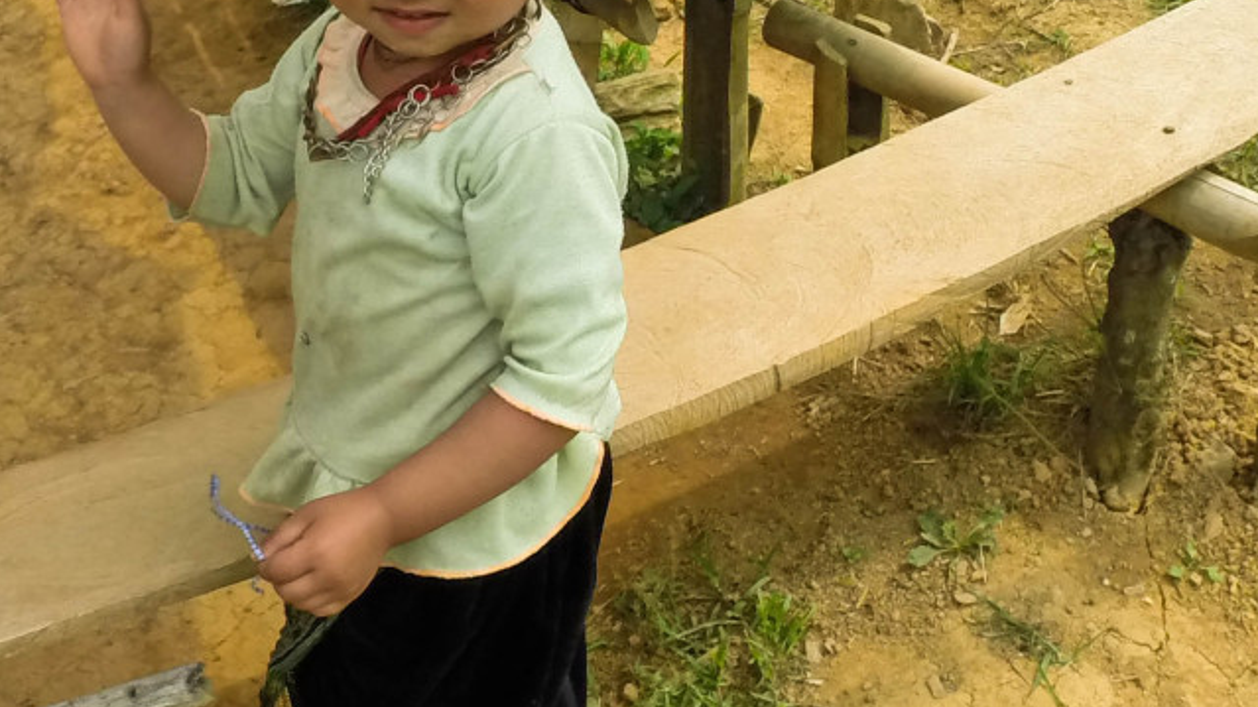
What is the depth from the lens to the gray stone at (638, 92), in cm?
440.2
